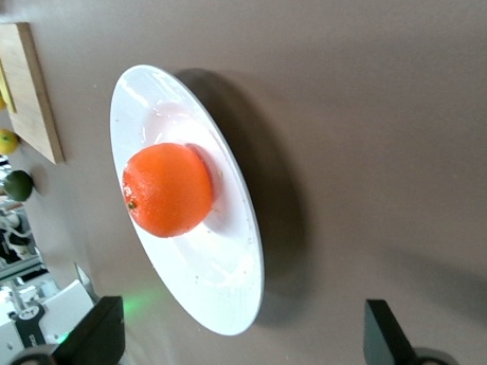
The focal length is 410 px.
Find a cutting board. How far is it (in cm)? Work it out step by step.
Location: (33, 117)
Edge pixels: (7, 24), (40, 153)
Size in the image = sqrt((40 - 7)^2 + (153 - 24)^2) = 133 px
Actual size ≈ 23.8 cm
Distance from the camera = focal length * actual size / size in the image = 410 * 23.8 / 133 = 73.4 cm
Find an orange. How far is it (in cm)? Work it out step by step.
Location: (167, 192)
Edge pixels: (156, 145), (178, 234)
Size in the image = sqrt((178 - 156)^2 + (234 - 145)^2) = 92 px
Actual size ≈ 7.0 cm
Distance from the camera = focal length * actual size / size in the image = 410 * 7.0 / 92 = 31.2 cm
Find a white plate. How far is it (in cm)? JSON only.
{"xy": [210, 266], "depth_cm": 36.2}
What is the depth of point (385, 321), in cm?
12.9
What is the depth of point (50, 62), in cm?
60.2
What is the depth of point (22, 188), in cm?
106.7
